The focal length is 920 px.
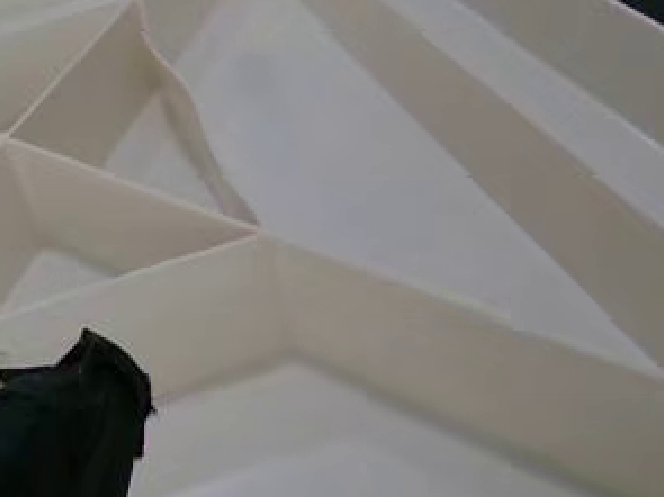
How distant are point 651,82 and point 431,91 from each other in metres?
0.065

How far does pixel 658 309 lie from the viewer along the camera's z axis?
7.63 inches

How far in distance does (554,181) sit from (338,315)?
69 mm

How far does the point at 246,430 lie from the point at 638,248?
0.310ft

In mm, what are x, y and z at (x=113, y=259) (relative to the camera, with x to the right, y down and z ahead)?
(-56, 3, 240)

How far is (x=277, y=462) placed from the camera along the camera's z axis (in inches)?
7.34

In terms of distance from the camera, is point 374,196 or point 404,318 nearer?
point 404,318

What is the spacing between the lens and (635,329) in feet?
0.653

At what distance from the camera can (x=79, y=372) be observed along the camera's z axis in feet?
0.302

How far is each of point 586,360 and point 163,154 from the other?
0.166 metres

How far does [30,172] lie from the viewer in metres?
0.245

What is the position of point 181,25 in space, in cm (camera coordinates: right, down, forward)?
(-5.5, -8.1, 34.0)

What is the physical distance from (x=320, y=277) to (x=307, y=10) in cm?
18.4

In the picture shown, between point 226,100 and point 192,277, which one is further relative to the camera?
point 226,100

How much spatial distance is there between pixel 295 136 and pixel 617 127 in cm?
9.6

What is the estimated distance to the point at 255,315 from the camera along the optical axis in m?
0.202

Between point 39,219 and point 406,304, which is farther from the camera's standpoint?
point 39,219

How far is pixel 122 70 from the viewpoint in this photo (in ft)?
0.993

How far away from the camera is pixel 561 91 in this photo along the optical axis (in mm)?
270

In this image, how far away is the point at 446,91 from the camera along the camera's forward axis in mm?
268

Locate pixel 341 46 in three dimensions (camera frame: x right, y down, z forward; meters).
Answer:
(0.004, -0.071, 0.324)
